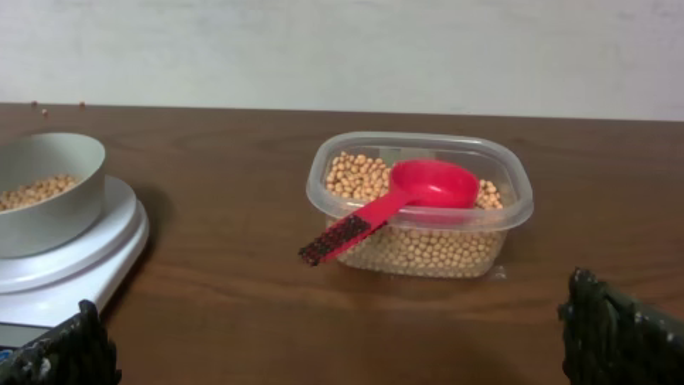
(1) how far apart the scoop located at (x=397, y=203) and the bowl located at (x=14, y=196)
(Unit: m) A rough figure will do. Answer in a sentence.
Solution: The distance separating the scoop located at (x=397, y=203) and the bowl located at (x=14, y=196) is roughly 0.30 meters.
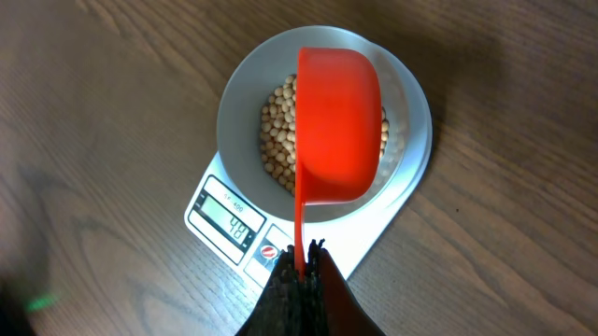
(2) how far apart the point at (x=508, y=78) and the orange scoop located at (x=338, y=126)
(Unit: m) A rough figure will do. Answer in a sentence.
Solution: The distance separating the point at (x=508, y=78) and the orange scoop located at (x=338, y=126) is roughly 0.20 meters.
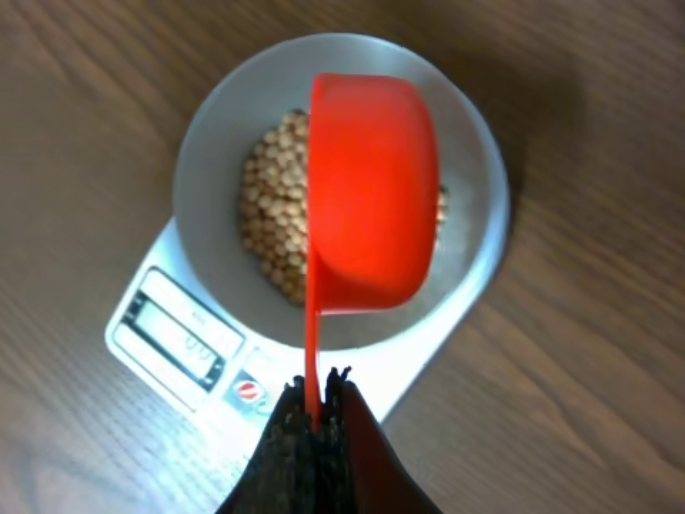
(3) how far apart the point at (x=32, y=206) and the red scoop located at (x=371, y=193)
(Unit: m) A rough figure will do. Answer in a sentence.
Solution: The distance separating the point at (x=32, y=206) and the red scoop located at (x=371, y=193) is roughly 0.28 meters.
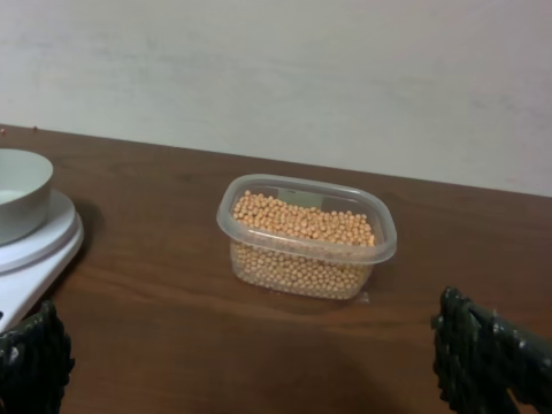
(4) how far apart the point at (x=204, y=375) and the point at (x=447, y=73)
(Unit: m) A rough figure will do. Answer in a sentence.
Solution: The distance separating the point at (x=204, y=375) and the point at (x=447, y=73) is roughly 0.51 meters.
